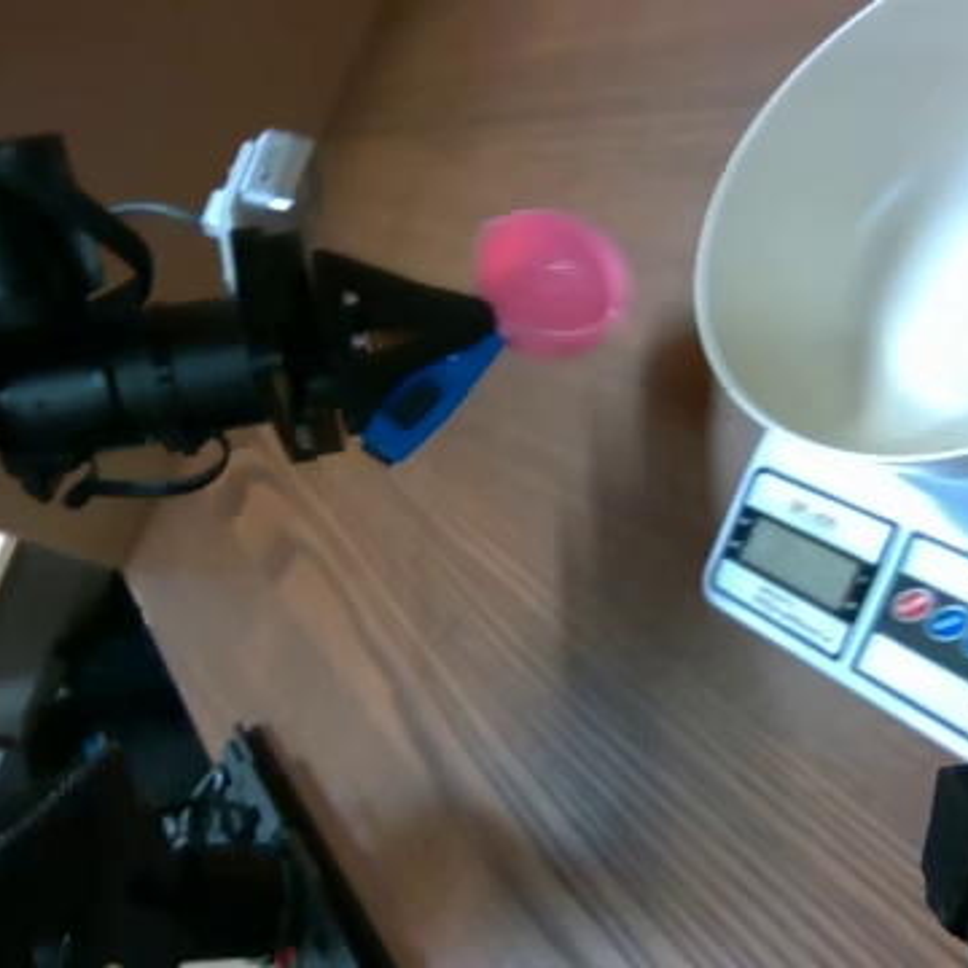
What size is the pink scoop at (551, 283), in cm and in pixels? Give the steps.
True size ~ 7.2 cm
Edges: (477, 283), (630, 283)
Size in pixels = 630 - 477 = 153 px
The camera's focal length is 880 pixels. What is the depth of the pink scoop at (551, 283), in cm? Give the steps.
Depth = focal length * true size / size in pixels = 880 * 7.2 / 153 = 41.4 cm
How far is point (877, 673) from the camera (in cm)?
30.7
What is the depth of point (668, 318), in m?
0.46
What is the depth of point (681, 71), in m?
0.51
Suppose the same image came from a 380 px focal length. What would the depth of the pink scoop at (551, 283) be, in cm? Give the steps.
Depth = focal length * true size / size in pixels = 380 * 7.2 / 153 = 17.9 cm
